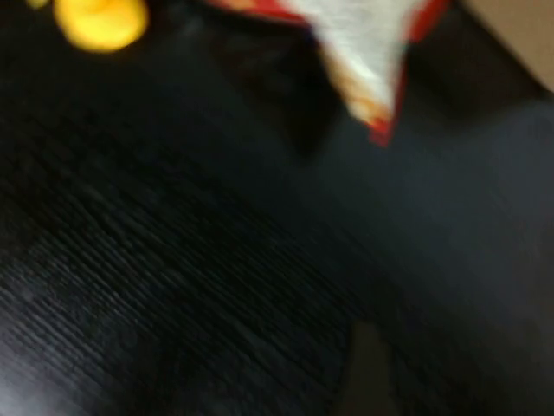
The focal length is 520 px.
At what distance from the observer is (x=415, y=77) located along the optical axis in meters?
0.413

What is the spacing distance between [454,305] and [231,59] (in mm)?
254

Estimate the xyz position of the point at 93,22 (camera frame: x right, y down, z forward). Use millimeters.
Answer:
(-116, -126, 338)

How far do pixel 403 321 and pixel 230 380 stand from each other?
0.456ft

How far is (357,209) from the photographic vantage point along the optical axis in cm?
39.5

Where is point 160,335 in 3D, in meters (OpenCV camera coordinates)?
(-0.076, 0.077, 0.350)

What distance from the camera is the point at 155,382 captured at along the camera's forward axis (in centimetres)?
34.8

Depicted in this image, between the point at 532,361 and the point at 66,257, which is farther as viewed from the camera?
the point at 532,361

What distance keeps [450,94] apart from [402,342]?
0.199m

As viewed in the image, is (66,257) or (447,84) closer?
(66,257)

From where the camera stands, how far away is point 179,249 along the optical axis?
355mm

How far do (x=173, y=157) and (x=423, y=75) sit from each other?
0.208 m

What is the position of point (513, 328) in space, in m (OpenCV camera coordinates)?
(0.195, 0.089, 0.433)

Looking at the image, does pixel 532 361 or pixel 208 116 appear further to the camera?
pixel 532 361

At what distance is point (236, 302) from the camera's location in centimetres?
36.5

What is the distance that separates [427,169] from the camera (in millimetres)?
414

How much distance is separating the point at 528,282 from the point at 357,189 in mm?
171

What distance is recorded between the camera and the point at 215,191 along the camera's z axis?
36.3cm

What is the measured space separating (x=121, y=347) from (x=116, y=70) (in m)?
0.181

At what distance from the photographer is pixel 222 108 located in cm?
36.6

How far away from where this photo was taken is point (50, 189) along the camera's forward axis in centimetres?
33.3
